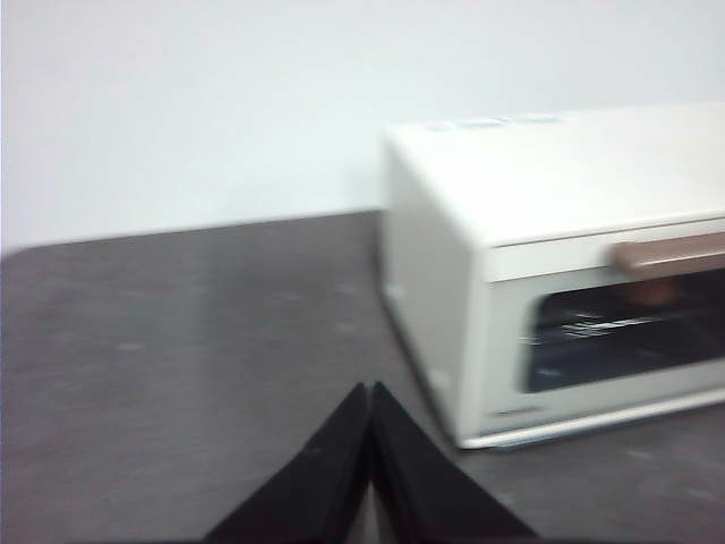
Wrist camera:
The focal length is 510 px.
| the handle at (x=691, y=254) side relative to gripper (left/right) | right |
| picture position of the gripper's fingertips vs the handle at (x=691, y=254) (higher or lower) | lower |
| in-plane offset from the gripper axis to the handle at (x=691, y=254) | right by 17.7 centimetres; down by 2.0 centimetres |
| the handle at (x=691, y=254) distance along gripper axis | 16.8 centimetres |
